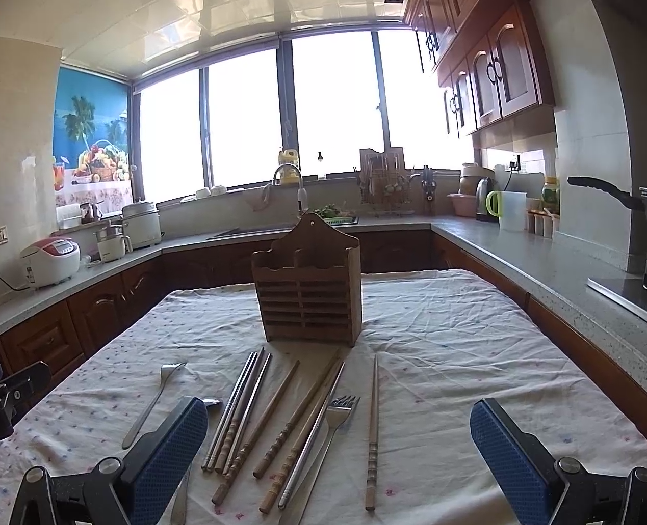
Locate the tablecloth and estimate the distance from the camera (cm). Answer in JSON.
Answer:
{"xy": [434, 365], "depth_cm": 35.6}

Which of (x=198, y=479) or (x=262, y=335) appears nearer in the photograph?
(x=198, y=479)

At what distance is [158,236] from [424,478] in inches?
83.98

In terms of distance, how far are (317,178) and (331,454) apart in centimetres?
189.7

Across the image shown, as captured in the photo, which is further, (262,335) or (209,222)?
(209,222)

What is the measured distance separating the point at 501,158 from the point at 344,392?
1858mm

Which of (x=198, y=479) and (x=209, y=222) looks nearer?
(x=198, y=479)

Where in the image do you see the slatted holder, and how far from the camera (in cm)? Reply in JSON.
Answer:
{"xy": [309, 296], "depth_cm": 43.8}

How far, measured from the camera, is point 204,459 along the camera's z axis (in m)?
0.231

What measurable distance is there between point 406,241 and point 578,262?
2.927 feet

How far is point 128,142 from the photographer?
213.7 centimetres

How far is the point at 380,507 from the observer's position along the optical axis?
0.173 meters

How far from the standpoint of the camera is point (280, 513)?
17.5 cm

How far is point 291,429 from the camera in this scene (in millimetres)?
273

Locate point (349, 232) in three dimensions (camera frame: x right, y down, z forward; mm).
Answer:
(121, -142, 1470)

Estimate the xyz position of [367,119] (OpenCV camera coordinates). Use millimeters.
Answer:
(296, -1017, 2038)

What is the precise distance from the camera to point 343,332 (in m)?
0.435

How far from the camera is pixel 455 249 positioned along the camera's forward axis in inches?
40.11

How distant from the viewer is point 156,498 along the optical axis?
56mm
